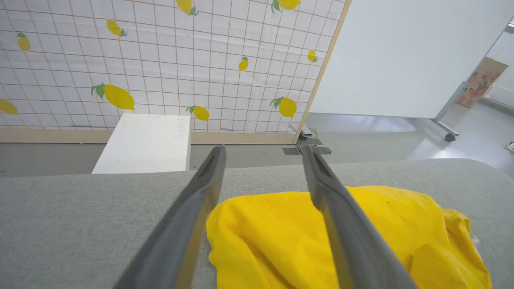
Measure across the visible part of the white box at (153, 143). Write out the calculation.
True span ~ 22.9 cm
Edge pixels: (107, 143), (190, 143)
Span in pixels = 190 - 107 = 83 px
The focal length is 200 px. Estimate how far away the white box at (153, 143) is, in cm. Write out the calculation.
Distance from the camera = focal length * true span / span in pixels = 200 * 22.9 / 83 = 55.2 cm
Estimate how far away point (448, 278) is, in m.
0.166
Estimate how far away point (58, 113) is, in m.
0.600
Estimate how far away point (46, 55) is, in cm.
49.4
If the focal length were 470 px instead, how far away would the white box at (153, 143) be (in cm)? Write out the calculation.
Distance from the camera = focal length * true span / span in pixels = 470 * 22.9 / 83 = 129.7 cm
